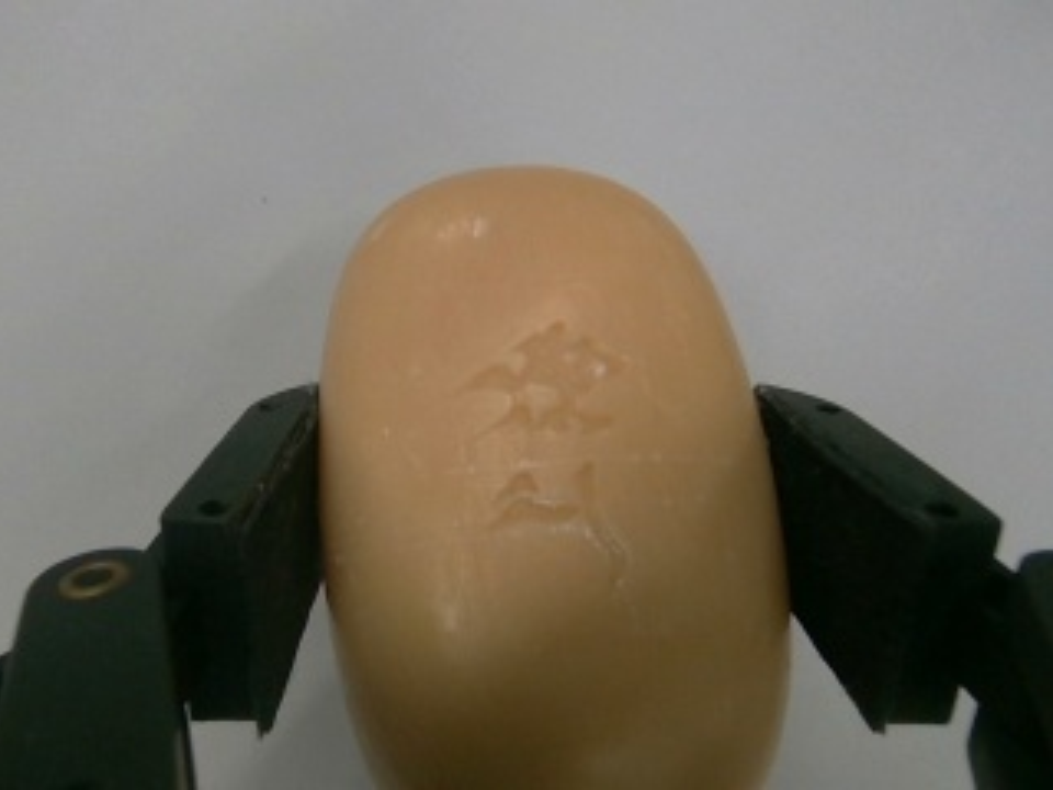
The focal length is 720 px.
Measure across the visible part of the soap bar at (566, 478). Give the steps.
True size ≈ 5.3 cm
Opposite edges: (324, 478), (771, 478)
Size in the image = 771 - 324 = 447 px
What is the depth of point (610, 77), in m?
0.162
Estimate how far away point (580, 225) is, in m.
0.090
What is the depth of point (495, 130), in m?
0.159
